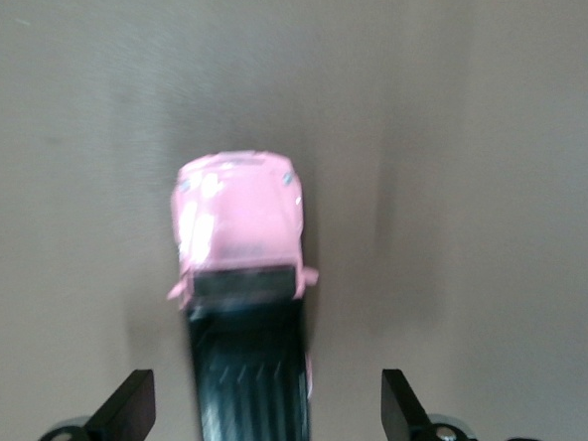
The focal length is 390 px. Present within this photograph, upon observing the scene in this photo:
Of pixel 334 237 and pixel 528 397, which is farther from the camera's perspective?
pixel 528 397

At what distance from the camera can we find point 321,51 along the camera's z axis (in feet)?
0.572

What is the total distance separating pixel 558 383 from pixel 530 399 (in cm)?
1.9

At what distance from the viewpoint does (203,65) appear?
0.169m

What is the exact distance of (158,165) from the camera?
6.84 inches

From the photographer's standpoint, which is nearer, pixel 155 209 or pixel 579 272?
pixel 155 209

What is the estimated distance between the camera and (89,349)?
7.16 inches

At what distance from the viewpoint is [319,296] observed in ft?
0.632

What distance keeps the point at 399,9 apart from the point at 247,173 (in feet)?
0.339

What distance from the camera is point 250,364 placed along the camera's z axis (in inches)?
6.04

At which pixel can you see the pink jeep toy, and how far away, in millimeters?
(237,226), 152 millimeters

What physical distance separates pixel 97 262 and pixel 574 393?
270mm

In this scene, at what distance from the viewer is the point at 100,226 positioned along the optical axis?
17.5cm

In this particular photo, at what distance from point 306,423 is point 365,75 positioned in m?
0.157

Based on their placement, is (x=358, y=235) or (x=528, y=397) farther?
(x=528, y=397)

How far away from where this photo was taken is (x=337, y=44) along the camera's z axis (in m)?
0.174

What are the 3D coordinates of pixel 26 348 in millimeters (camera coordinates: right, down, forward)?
(-126, 60, 178)

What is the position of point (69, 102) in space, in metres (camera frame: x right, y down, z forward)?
(-0.097, -0.051, 0.165)
